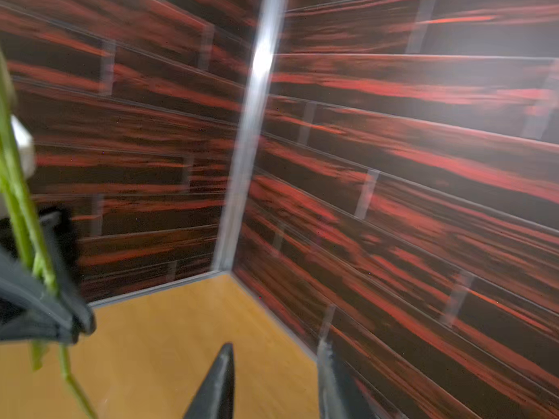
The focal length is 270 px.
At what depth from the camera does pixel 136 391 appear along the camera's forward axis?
543mm

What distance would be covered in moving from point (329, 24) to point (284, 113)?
236 mm

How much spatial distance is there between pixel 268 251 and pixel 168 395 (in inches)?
17.45

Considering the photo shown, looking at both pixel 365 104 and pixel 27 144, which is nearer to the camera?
pixel 27 144

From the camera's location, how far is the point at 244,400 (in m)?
0.584

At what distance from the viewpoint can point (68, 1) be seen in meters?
0.497

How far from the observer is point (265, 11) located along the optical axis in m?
0.788

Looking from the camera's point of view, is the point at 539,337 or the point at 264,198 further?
the point at 264,198

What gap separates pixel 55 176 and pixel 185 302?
0.456m

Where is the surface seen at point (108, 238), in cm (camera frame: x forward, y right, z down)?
(71.5, -46.5, 7.1)

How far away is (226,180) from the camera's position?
36.69 inches

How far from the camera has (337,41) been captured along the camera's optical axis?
661mm

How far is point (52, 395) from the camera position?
1.634 feet

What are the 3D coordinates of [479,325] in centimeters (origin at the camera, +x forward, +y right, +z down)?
(49.0, 34.7, 18.6)

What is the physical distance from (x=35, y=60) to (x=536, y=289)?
0.950m

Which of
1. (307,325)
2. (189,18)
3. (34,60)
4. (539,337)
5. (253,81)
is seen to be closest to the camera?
(539,337)

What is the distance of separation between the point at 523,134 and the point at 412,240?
0.239m

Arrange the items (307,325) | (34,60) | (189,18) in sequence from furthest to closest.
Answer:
(307,325) → (189,18) → (34,60)

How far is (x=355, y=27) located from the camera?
2.049 ft

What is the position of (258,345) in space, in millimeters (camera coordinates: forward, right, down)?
(731, -57, 338)

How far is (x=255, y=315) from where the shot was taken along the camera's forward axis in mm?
838

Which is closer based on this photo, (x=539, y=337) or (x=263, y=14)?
(x=539, y=337)

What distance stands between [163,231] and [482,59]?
85.0cm
